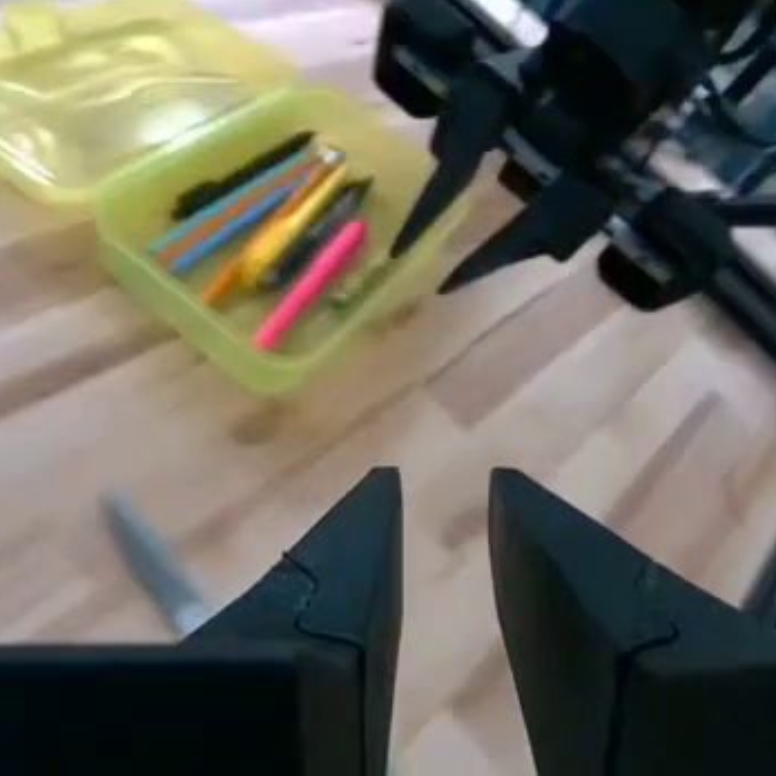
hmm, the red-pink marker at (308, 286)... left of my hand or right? left
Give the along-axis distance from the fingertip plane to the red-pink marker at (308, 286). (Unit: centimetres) 31.3
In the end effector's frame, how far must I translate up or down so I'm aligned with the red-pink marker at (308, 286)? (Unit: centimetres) down: 3.5
